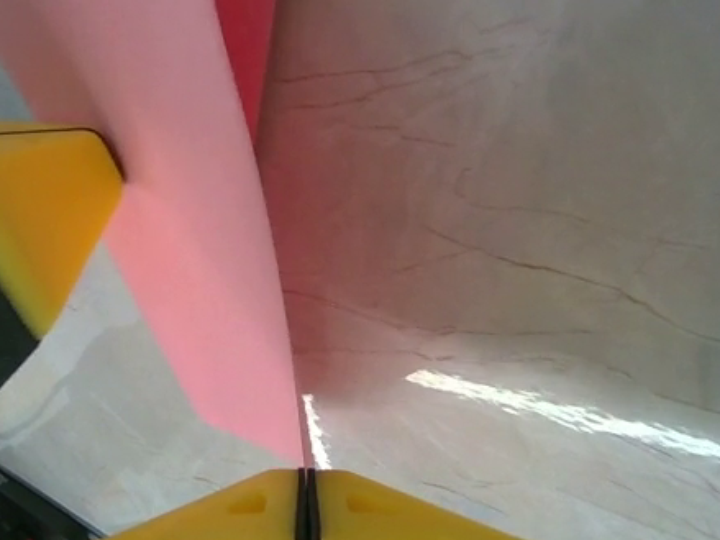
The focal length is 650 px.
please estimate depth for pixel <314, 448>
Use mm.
~152 millimeters
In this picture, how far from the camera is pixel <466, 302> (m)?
~0.102 meters
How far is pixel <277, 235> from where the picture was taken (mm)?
~118 millimeters
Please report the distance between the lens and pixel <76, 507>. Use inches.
~12.8 inches
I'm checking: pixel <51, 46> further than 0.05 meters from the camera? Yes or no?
Yes
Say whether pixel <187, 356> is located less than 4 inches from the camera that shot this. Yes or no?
No
